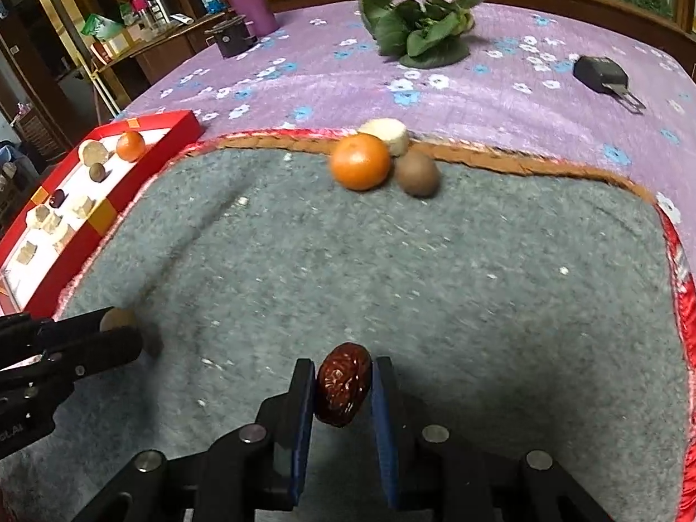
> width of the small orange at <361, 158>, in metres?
0.033 metres.
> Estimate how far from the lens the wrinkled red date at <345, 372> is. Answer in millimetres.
112 millimetres.
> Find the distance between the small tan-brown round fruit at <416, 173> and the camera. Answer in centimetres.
16.7 centimetres.
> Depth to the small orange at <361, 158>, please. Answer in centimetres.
17.4 centimetres.
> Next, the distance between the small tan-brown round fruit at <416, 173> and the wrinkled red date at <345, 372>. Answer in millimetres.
109 millimetres.
